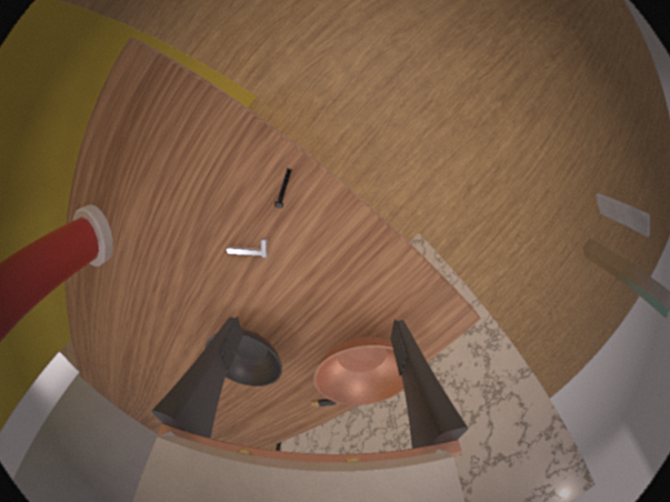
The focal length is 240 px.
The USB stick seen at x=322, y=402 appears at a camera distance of 35.0 cm.
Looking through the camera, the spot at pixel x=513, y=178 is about 105.1 cm away.
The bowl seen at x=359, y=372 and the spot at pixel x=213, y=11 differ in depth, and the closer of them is the bowl seen at x=359, y=372.
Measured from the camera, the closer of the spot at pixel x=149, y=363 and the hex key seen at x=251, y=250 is the hex key seen at x=251, y=250.
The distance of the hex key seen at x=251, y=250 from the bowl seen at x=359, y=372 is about 22.8 cm.
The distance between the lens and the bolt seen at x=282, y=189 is 21.8 cm.
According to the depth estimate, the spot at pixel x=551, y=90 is 81.1 cm from the camera.
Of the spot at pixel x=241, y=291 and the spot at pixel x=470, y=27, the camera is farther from the spot at pixel x=470, y=27.
